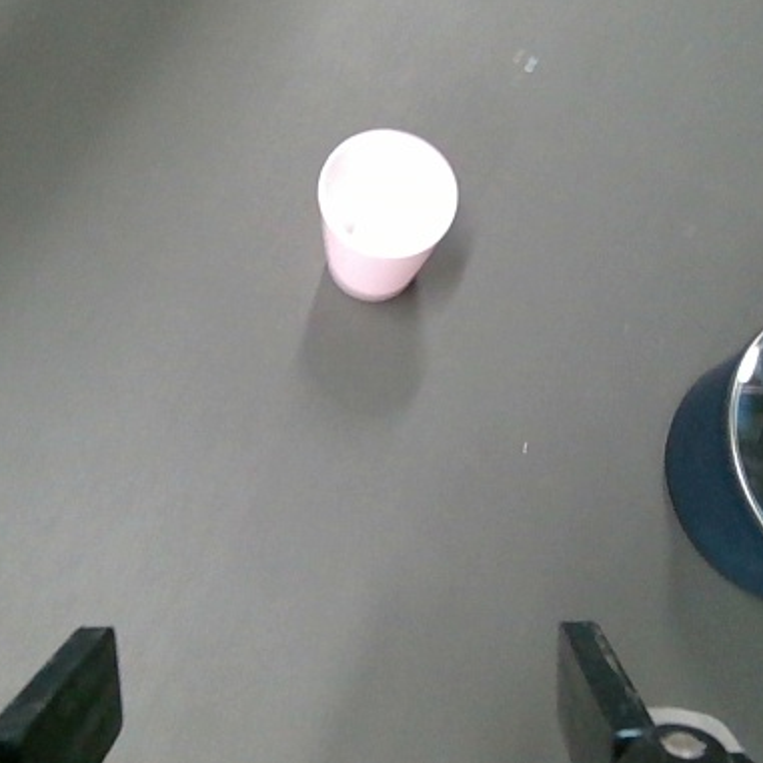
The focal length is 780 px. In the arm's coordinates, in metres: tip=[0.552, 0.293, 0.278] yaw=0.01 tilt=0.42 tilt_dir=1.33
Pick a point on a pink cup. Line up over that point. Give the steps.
Pink cup: at (387, 187)
Spot straight below the gripper: (321, 653)
Gap right in the picture ≈ 0.034 m
Gap up in the picture ≈ 0.253 m
Picture right, in the arm's axes = (cos(yaw), sin(yaw)) = (cos(0.01), sin(0.01)) = (1.000, 0.010)
Picture up, in the arm's axes = (-sin(yaw), cos(yaw)) = (-0.010, 1.000)
Move = gap right * picture right + gap up * picture up = 0.034 * (1.000, 0.010) + 0.253 * (-0.010, 1.000) = (0.031, 0.253) m
New position = tip + move = (0.552, 0.293) + (0.031, 0.253) = (0.583, 0.546) m
Distance to move = sqrt(0.031^2 + 0.253^2) = 0.255 m
Already lined up (within 0.02 m)? 0.255 >= 0.02, so no
